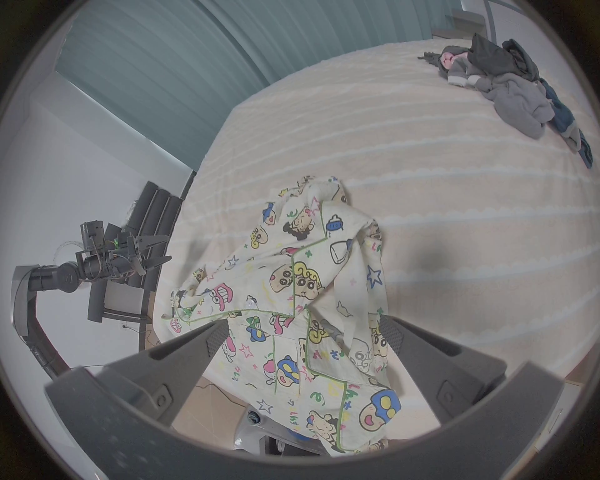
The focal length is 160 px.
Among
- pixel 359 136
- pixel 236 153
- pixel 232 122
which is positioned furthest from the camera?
pixel 232 122

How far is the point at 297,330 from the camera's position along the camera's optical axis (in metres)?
0.19

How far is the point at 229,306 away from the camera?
0.25 metres

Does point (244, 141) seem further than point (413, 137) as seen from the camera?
Yes

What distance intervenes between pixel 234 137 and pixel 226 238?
0.54m

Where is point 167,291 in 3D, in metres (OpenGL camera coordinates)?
(-0.443, -0.169, -0.431)

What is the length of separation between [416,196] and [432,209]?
3.1 centimetres

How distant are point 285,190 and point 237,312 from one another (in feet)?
0.78

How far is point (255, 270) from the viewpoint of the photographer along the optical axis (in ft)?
0.82

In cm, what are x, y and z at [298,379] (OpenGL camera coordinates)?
(-0.3, -18.1, -17.1)

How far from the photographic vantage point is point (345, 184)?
0.857ft

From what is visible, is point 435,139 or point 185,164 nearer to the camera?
point 435,139

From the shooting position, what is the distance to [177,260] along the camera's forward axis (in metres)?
0.46

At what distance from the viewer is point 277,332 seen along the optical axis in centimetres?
20.4

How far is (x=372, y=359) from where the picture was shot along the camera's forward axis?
0.14 m

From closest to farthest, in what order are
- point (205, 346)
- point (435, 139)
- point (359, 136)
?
1. point (205, 346)
2. point (435, 139)
3. point (359, 136)

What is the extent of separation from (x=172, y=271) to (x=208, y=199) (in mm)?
280

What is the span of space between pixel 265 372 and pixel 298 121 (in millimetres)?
598

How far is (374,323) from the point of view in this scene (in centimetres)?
16.7

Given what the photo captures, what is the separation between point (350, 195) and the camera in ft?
0.82

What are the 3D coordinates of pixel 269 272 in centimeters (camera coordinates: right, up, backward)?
(-4.5, -4.8, -23.5)

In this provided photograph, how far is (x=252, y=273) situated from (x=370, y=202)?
0.708 feet

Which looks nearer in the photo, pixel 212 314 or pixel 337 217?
pixel 337 217
